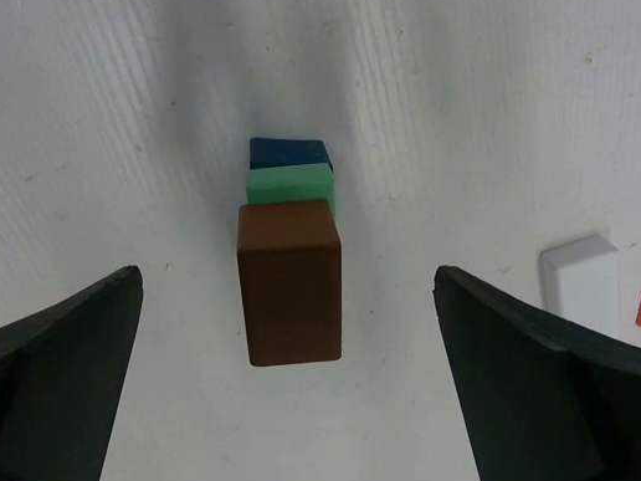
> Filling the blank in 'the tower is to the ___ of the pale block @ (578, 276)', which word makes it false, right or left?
right
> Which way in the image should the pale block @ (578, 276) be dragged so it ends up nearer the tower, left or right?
left
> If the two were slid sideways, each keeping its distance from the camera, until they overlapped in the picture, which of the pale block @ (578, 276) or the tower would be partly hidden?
the pale block
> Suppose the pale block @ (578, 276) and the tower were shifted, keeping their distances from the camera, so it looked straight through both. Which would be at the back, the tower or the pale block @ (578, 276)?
the pale block
